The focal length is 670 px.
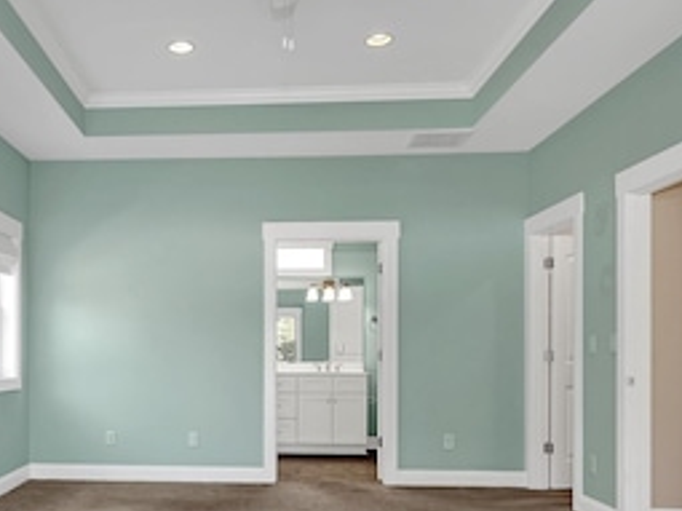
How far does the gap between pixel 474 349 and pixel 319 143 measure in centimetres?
206

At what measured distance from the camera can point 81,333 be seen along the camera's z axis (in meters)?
5.31

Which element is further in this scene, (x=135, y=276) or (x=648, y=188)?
(x=135, y=276)

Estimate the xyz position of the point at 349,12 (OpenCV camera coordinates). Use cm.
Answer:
(-1, -131, 406)

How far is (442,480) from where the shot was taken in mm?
5494

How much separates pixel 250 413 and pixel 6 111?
2.91 m

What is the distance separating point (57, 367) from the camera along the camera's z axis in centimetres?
523

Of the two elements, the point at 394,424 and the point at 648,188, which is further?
the point at 394,424

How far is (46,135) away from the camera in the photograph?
4791 millimetres

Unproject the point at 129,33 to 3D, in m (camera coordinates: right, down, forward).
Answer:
(-1.29, -1.30, 4.08)

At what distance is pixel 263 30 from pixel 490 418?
11.3 feet

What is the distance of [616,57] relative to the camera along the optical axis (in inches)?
165

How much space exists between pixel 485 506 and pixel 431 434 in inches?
35.4

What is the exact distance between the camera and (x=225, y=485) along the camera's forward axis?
204 inches

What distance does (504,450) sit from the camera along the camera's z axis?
560 centimetres

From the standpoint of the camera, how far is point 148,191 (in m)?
5.56

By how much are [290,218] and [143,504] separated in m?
2.59

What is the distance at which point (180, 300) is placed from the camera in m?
5.47

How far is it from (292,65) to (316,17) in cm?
67

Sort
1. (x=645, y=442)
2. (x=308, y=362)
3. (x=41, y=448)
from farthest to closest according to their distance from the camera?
(x=308, y=362) → (x=41, y=448) → (x=645, y=442)

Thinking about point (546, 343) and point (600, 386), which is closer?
point (600, 386)

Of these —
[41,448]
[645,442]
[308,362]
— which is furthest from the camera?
[308,362]

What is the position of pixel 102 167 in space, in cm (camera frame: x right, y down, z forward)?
(-202, -72, 552)
